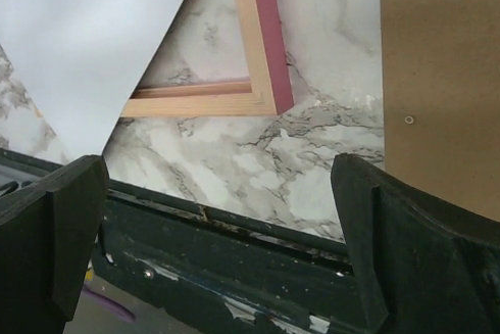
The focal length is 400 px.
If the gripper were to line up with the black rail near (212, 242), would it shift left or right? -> left
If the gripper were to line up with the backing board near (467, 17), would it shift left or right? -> right
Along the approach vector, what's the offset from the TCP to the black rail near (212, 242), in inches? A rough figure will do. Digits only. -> 2
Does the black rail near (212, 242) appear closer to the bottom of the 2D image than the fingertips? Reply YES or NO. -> YES
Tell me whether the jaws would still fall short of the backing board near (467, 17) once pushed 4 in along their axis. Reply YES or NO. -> NO
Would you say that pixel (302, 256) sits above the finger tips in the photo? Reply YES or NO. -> NO
